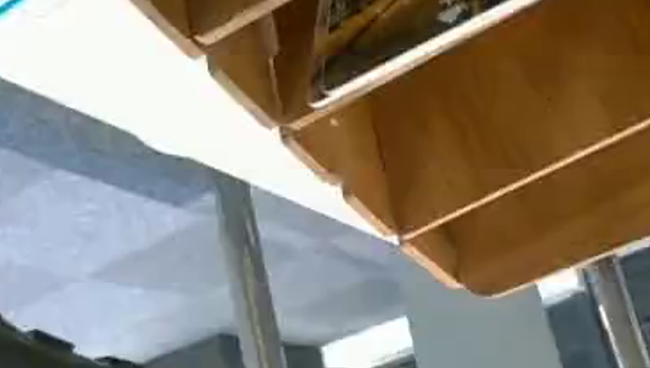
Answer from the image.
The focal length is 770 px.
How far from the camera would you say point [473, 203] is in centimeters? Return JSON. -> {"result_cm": 21.5}
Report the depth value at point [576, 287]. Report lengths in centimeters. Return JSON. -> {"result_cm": 312.1}
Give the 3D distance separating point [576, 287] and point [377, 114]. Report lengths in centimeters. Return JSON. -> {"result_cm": 309.6}
